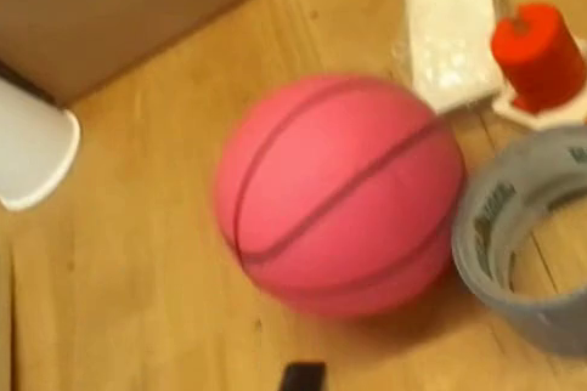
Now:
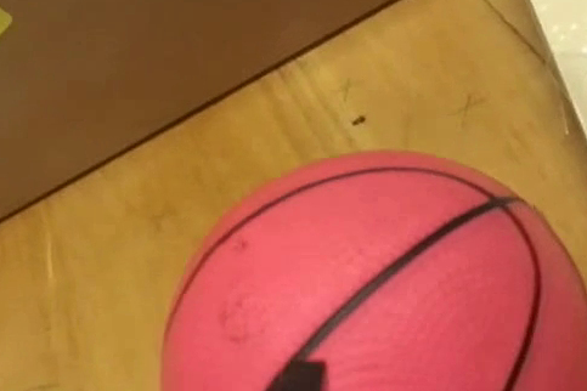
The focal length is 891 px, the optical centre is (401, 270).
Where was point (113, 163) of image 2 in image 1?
[179, 42]
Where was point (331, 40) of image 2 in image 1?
out of view
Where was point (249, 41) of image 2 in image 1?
out of view
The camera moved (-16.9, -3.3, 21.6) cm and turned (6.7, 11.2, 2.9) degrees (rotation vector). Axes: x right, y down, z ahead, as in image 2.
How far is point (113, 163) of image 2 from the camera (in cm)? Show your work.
Match in image 1: (179, 42)
Lens distortion: small
Without the rotation = (179, 42) rotated by (-6.7, -11.2, -2.9) degrees = (-20, 155)
Parallax in x = -20 - 113 = -133 px
Pixels from centre = -20 - 401 = -421 px
Depth = (focal length * move right - pixels from centre * move ahead) / parallax = (891 * (-16.9) - (-421) * 21.6) / (-133) = (-15057.9 - (-9093.6)) / (-133) = -5964.3 / (-133) = 44.8 cm
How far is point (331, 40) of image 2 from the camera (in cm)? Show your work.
Match in image 1: out of view, so can't triangulate
Depth: about 42.7 cm
